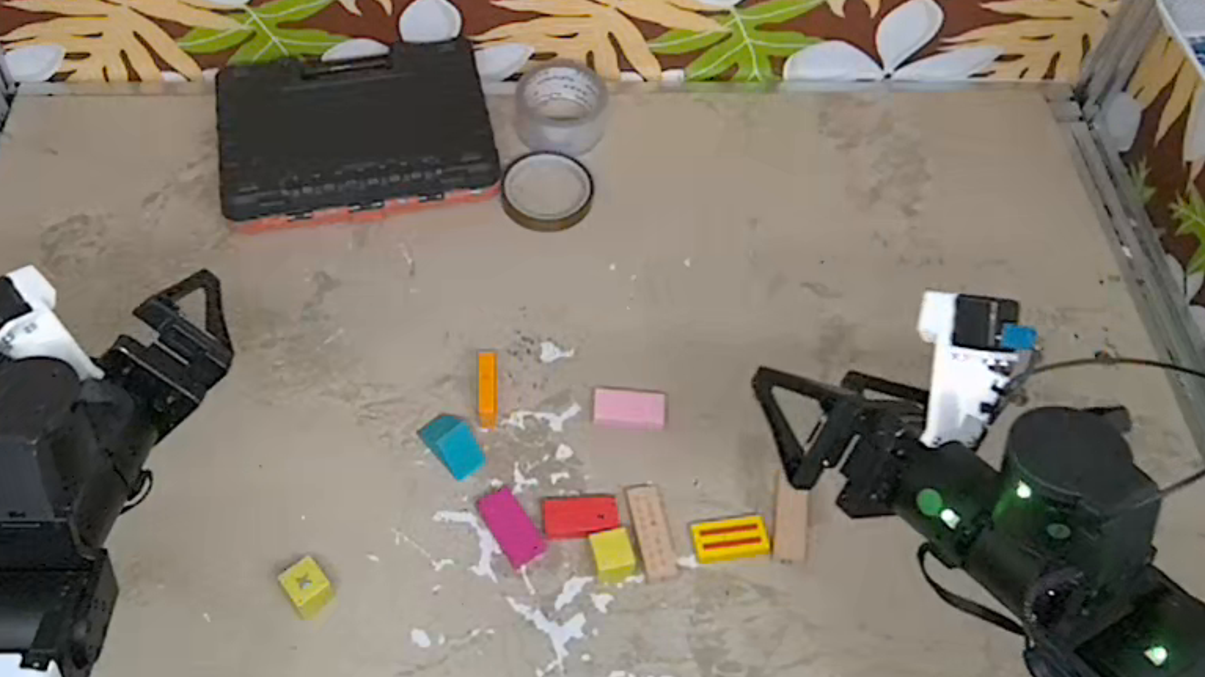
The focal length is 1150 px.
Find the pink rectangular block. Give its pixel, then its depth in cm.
(616, 409), 97.5 cm
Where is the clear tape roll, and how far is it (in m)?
(561, 102), 1.214 m
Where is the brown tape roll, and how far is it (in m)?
(550, 190), 1.145 m
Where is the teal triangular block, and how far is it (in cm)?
(461, 446), 95.1 cm
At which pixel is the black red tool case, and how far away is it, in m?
(325, 140), 1.144 m
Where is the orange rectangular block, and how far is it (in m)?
(487, 368), 0.988 m
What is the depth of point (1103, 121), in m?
1.270
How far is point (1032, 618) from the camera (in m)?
0.605
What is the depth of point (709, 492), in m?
0.947
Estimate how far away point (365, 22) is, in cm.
120.0
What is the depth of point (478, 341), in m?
1.037
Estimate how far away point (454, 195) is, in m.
1.102
